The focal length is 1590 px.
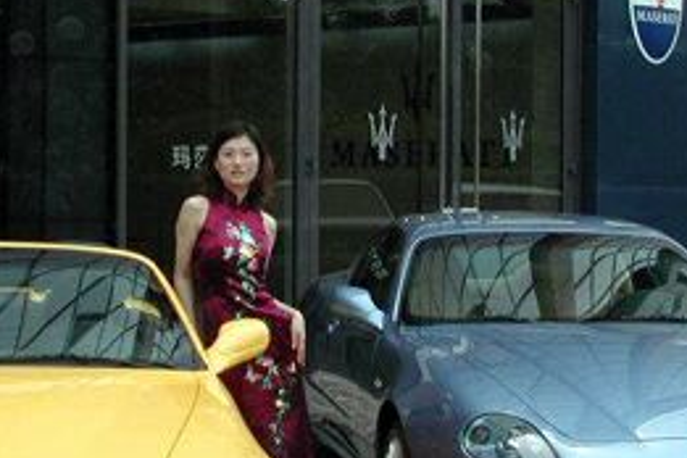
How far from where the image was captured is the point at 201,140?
40.1ft

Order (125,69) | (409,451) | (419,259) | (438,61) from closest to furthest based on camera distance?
(409,451) < (419,259) < (125,69) < (438,61)

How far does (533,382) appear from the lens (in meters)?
5.69

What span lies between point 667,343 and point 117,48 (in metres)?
6.27

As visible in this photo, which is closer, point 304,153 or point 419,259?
point 419,259

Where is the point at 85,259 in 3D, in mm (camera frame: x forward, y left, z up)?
(5570, 906, -106)

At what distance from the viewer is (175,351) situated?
5.22m

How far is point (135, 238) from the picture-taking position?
11.7 meters

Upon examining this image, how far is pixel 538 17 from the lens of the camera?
14.6 meters

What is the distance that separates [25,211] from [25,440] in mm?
7024

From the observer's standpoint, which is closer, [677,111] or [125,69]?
[125,69]

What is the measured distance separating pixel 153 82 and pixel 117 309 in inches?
262

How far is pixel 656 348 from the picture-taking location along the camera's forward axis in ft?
20.3

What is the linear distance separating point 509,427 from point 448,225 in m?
1.95

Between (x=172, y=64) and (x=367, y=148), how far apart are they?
80.4 inches

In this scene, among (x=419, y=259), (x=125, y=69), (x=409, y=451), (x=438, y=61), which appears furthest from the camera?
(x=438, y=61)

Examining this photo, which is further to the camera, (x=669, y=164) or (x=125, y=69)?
(x=669, y=164)

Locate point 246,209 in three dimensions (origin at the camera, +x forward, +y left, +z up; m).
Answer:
(6.00, 0.37, 0.07)

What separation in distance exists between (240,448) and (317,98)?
8561 mm

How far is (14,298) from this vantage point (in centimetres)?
531

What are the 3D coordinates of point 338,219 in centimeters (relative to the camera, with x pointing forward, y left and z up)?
(1305, 4, 7)

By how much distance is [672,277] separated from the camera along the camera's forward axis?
7.02 metres

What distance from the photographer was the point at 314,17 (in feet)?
42.1
